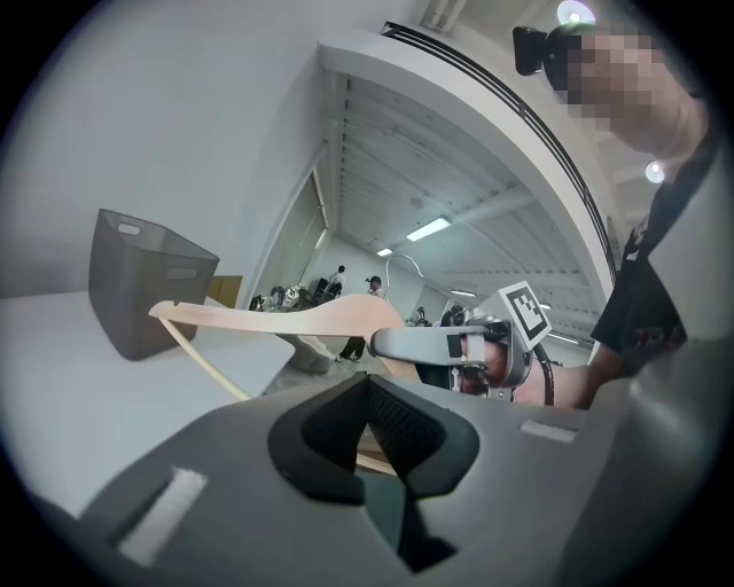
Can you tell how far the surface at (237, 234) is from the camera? about 109.7cm
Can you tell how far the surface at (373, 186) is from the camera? about 258.6cm
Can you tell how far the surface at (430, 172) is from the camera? about 177.1cm
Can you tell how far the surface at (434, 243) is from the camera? about 363.4cm
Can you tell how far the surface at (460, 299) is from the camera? about 448.9cm
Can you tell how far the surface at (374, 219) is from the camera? about 383.0cm
